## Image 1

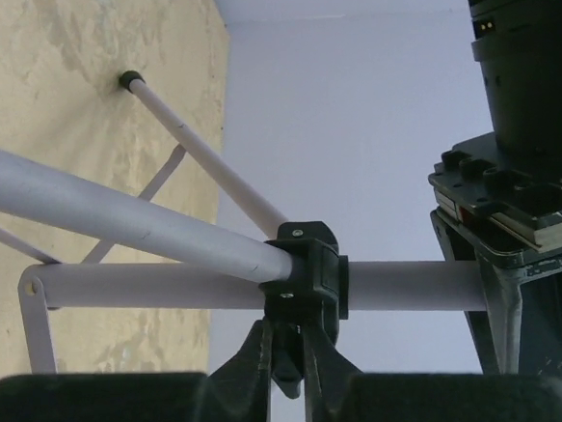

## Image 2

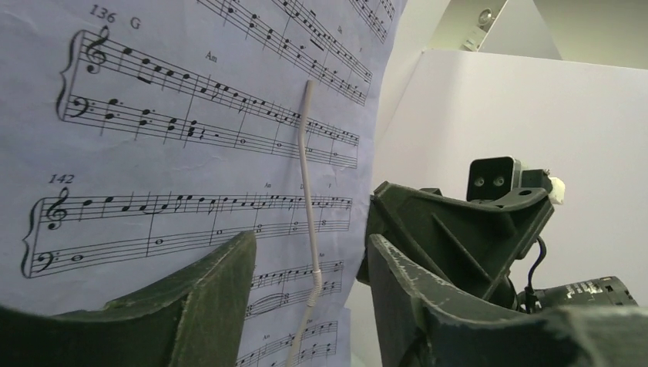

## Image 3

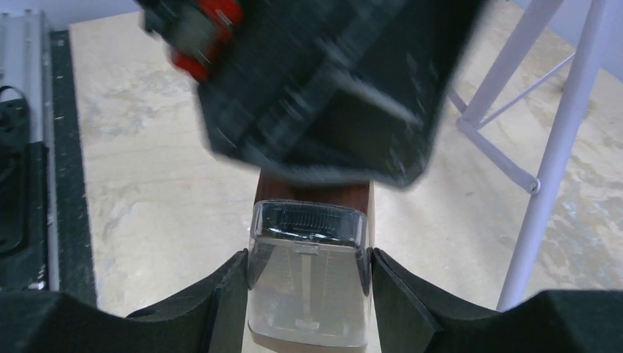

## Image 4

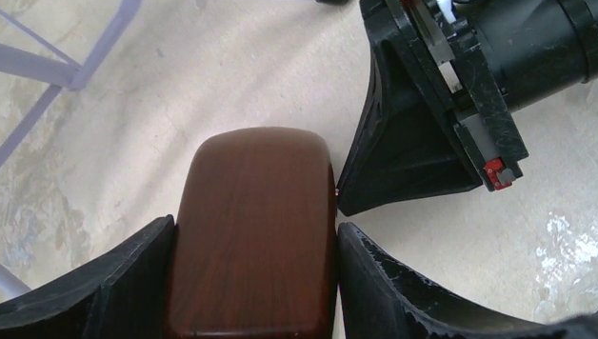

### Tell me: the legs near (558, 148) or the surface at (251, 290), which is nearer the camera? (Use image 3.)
The surface at (251, 290)

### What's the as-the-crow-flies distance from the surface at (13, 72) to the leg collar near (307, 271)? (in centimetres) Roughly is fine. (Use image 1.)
About 26cm

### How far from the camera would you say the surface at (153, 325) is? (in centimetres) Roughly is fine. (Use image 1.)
About 46cm

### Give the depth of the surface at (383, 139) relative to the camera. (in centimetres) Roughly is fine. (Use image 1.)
About 68cm

